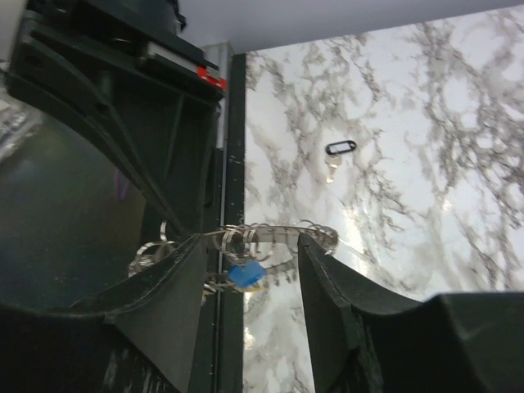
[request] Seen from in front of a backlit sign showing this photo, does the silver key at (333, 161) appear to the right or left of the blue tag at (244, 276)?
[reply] right
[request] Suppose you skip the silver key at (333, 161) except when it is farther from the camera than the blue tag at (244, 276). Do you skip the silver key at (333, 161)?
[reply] no
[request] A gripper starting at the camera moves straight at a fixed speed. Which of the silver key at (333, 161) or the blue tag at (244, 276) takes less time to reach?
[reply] the blue tag
